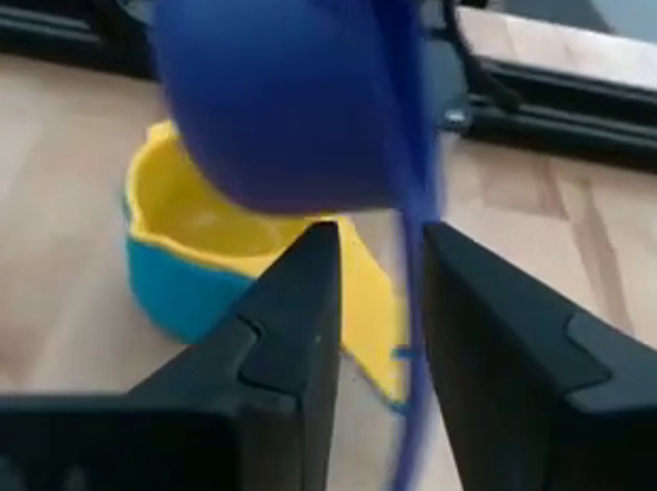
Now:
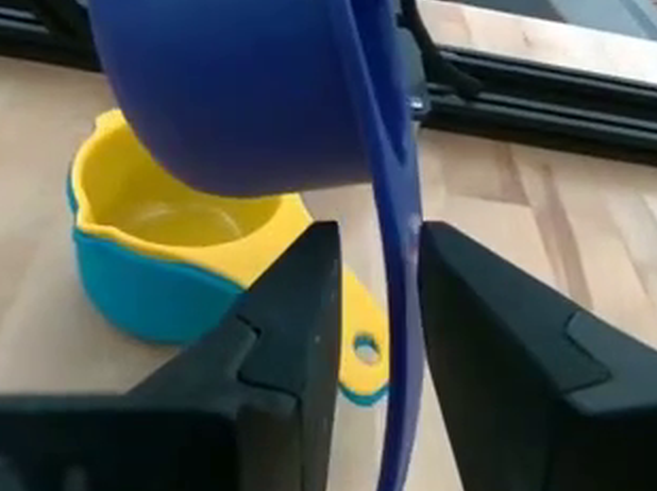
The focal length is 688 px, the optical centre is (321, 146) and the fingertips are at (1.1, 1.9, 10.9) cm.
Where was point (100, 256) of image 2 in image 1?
[151, 262]
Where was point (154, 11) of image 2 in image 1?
[211, 58]
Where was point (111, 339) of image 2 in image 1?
[157, 340]
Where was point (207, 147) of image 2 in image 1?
[257, 176]
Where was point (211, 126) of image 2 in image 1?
[262, 157]
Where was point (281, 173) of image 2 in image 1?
[317, 194]
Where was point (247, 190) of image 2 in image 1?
[287, 207]
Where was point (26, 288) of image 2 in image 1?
[80, 289]
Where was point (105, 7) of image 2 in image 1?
[172, 55]
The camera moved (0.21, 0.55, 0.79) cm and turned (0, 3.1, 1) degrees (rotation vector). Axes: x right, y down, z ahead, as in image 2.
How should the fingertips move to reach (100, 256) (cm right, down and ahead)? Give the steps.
Same point in image 1: (151, 262)
Lens distortion: small
Without the rotation = (151, 262) rotated by (0, -3.1, -1) degrees = (113, 267)
Shift in x = 113 - 100 = 13 px
Pixels from centre = 113 - 321 = -208 px
Depth = (focal length * move right - pixels from centre * move ahead) / shift = (688 * 0.21 - (-208) * 0.79) / 13 = (144.48 - (-164.32)) / 13 = 308.8 / 13 = 23.8 cm
Right of the camera = (x - centre x) * depth / focal length = (100 - 321) * 23.8 / 688 = -7.6 cm
Down from the camera = (y - centre y) * depth / focal length = (256 - 146) * 23.8 / 688 = 3.8 cm
Offset = (right, down, depth) - fingertips = (-7.6, 3.8, 23.8) - (1.1, 1.9, 10.9) = (-8.7, 1.9, 12.9) cm
Would closing now pinch that exact spot? no
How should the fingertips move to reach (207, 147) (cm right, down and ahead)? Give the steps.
Same point in image 1: (257, 176)
Lens distortion: small
Without the rotation = (257, 176) rotated by (0, -3.1, -1) degrees = (220, 178)
Shift in y = 178 - 147 = 31 px
Pixels from centre = 178 - 146 = 32 px
Depth = (focal length * move down - pixels from centre * move ahead) / shift = (688 * 0.55 - 32 * 0.79) / 31 = (378.4 - 25.28) / 31 = 353.12 / 31 = 11.4 cm
Right of the camera = (x - centre x) * depth / focal length = (207 - 321) * 11.4 / 688 = -1.9 cm
Down from the camera = (y - centre y) * depth / focal length = (147 - 146) * 11.4 / 688 = 0.0 cm
Offset = (right, down, depth) - fingertips = (-1.9, 0.0, 11.4) - (1.1, 1.9, 10.9) = (-3.0, -1.9, 0.5) cm
Would closing now pinch that exact spot? maybe
